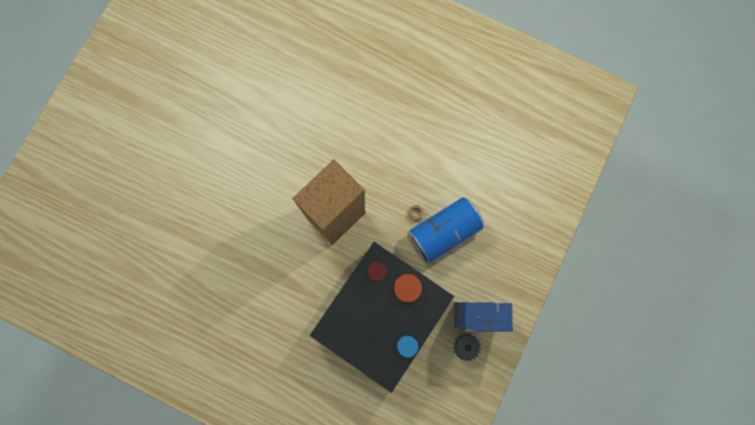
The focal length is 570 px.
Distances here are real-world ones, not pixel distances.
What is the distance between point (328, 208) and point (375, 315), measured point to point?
around 22.0 cm
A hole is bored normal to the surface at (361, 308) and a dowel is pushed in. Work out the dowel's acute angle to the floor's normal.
around 0 degrees
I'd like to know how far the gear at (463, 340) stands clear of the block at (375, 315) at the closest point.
around 5.0 cm
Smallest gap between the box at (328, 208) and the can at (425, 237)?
around 8.2 cm
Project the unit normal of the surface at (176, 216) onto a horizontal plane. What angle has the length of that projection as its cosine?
around 90 degrees
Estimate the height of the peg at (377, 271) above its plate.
around 0.6 cm
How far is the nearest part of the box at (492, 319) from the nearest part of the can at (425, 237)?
around 8.1 cm
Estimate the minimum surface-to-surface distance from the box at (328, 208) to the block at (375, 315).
around 5.1 cm
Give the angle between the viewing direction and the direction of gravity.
around 9 degrees
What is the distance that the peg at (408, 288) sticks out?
around 2.0 cm
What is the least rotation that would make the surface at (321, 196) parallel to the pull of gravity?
around 90 degrees
